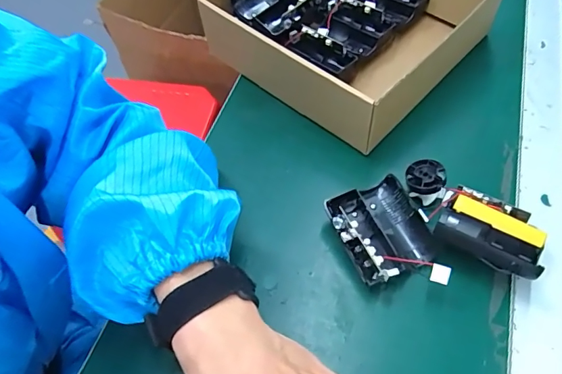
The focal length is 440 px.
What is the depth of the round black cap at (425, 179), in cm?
38.5
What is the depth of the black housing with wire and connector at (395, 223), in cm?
36.0
